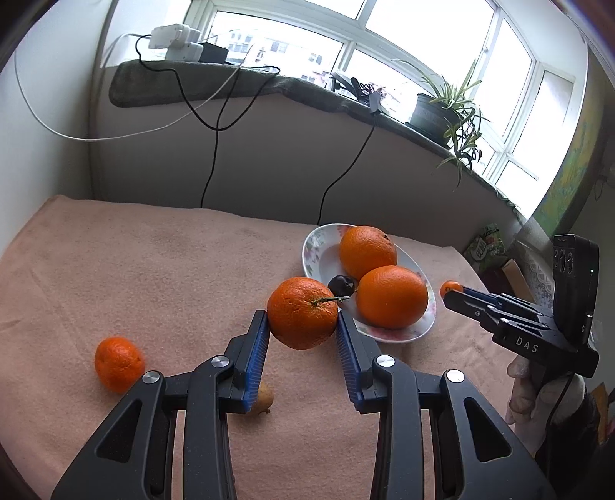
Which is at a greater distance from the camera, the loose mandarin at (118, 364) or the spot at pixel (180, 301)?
the spot at pixel (180, 301)
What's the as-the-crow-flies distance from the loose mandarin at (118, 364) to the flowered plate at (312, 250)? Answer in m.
I'd say 0.221 meters.
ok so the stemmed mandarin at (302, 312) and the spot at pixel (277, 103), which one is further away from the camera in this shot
The spot at pixel (277, 103), I'd say.
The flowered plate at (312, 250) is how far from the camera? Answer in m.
Maybe 0.267 meters.
